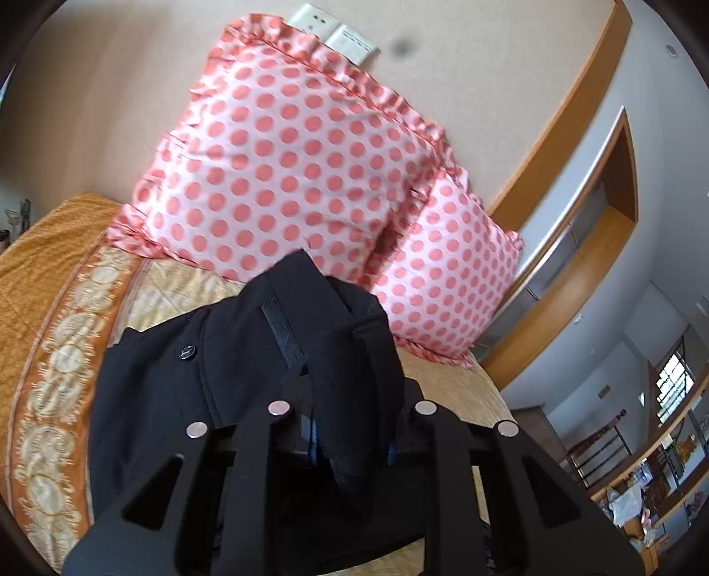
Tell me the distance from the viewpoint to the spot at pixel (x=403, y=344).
Approx. 643 millimeters.

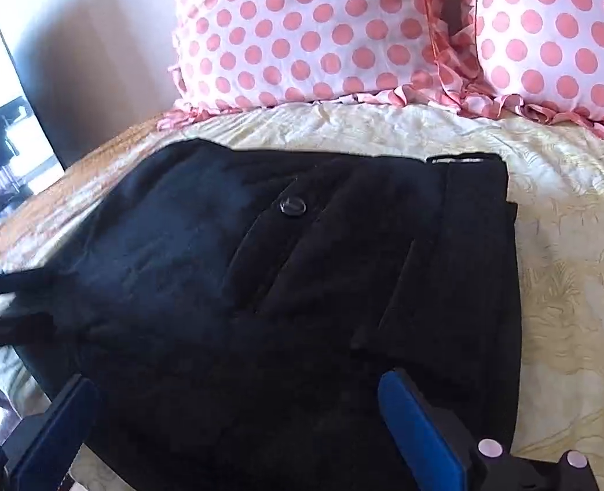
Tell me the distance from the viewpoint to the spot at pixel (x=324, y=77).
Approx. 443 millimeters.

